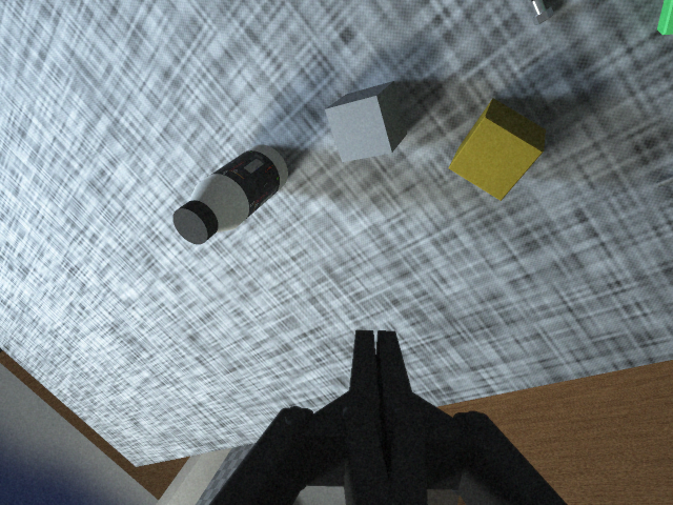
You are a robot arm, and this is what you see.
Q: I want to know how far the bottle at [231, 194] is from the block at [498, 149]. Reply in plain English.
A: 187 mm or so.
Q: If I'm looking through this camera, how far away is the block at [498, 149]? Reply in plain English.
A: About 262 mm.
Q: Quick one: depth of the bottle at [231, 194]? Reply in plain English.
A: Roughly 320 mm.
